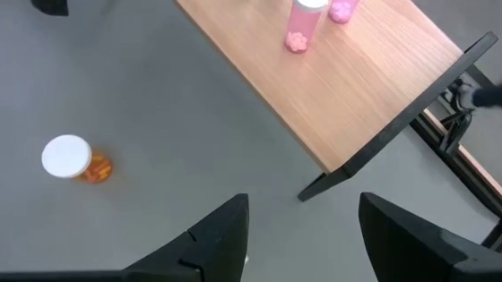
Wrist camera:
For horizontal alignment with the stationary gripper, must the white cap at pixel [66, 153] be moved to the left?
A: Yes
B: No
B
Compared with the pink medicine bottle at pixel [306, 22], which side is the white cap at pixel [66, 153] on in the image, left or right?
A: left
B: right
A
Considering only vertical motion in the image, which direction moves the gripper toward the pink medicine bottle?
A: down
B: up
B
